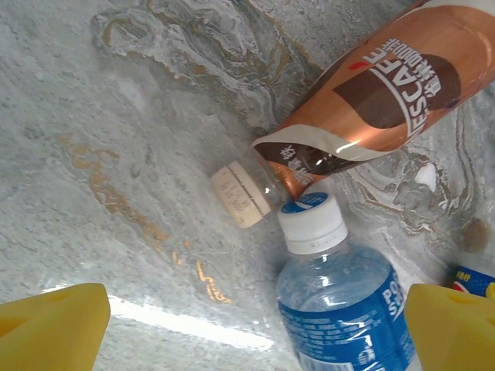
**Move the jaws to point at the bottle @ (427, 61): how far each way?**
right 7.5 centimeters / up 6.4 centimeters

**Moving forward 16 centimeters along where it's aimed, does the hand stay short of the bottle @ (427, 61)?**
no

